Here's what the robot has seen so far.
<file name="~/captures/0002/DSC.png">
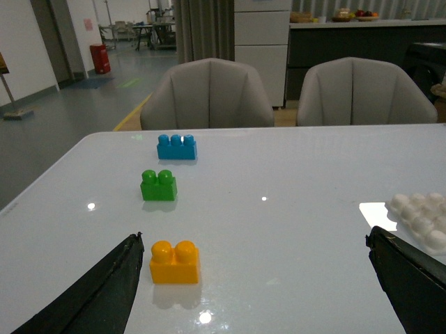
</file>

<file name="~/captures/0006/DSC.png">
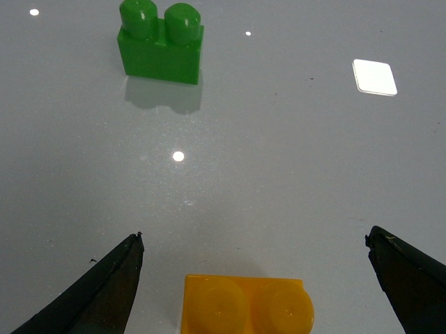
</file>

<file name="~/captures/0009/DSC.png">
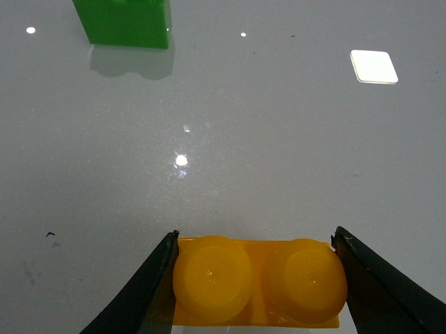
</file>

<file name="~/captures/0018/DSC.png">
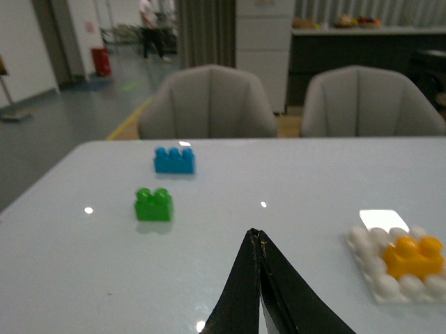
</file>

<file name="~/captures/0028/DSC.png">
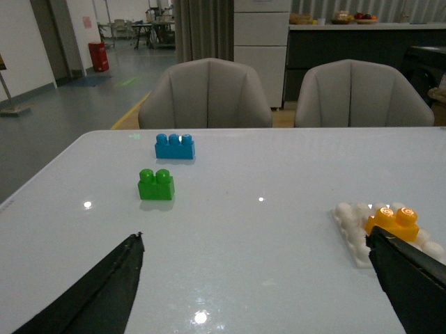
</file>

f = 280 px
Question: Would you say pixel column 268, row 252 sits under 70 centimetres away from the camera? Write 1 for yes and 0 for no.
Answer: 1

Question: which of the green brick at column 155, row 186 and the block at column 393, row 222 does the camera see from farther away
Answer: The green brick

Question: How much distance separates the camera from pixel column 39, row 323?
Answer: 6.1 centimetres

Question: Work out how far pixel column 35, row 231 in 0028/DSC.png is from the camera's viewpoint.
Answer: 48.1 centimetres

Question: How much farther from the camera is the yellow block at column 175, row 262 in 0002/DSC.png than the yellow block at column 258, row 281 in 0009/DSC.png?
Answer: 27.4 centimetres

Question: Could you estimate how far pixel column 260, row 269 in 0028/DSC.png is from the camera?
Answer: 39.6 centimetres

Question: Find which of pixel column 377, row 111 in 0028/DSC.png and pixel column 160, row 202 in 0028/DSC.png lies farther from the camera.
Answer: Pixel column 377, row 111 in 0028/DSC.png

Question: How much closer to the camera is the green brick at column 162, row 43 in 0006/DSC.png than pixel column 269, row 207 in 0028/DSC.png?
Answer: 31.9 centimetres

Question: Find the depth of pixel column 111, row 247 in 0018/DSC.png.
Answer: 45.3 centimetres

